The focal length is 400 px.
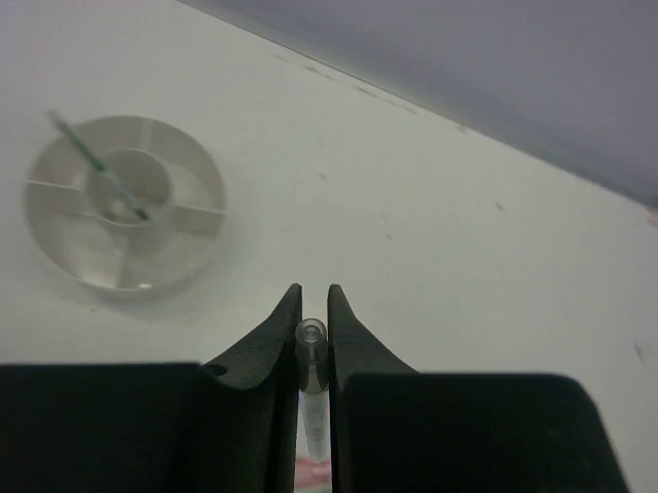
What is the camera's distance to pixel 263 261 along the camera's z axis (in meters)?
0.436

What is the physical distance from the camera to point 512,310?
533 millimetres

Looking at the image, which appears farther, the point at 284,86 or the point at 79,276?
the point at 284,86

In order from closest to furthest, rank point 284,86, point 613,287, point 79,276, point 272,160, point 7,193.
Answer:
point 79,276
point 7,193
point 272,160
point 284,86
point 613,287

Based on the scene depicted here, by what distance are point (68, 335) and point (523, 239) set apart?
562 millimetres

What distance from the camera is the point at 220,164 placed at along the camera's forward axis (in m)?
0.448

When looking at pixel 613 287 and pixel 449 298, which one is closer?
pixel 449 298

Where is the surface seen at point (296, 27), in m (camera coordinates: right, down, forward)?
(-0.051, -0.292, 0.522)

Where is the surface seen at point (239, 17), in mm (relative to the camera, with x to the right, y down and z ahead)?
(-124, -298, 511)

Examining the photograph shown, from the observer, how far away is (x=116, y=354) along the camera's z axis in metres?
0.367

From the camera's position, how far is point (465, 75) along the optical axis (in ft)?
1.779

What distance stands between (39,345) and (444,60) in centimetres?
55.3

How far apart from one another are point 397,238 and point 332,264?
94mm

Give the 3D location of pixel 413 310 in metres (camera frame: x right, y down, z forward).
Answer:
(0.094, 0.074, 0.483)

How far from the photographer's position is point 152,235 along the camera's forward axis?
0.317 metres

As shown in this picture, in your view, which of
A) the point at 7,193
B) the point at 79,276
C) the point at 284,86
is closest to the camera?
the point at 79,276

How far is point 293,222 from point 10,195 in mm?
271

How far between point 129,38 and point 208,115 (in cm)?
12.3

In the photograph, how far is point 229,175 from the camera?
44.8cm

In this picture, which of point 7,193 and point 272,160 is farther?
point 272,160

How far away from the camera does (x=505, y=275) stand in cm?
54.4

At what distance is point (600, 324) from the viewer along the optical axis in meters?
0.582

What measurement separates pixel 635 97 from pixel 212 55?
54.5 cm
